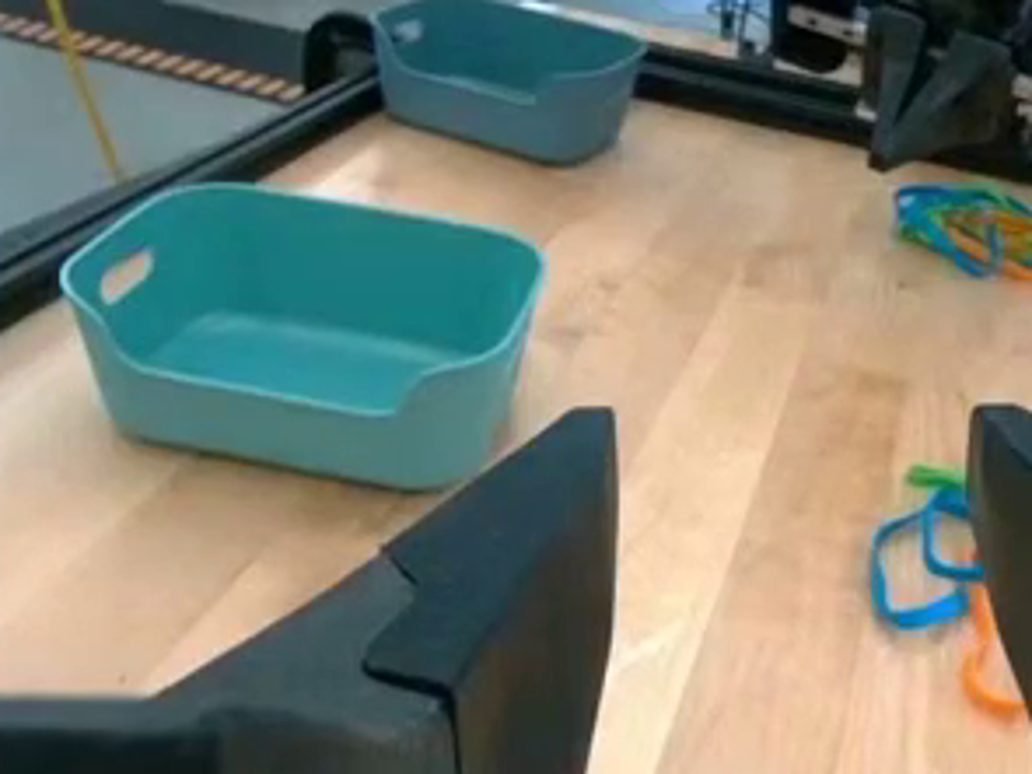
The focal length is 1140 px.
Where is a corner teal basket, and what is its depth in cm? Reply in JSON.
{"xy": [306, 323], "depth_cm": 46.2}
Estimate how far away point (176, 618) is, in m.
0.327
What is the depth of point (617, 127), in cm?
69.5
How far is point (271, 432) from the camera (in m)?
0.376
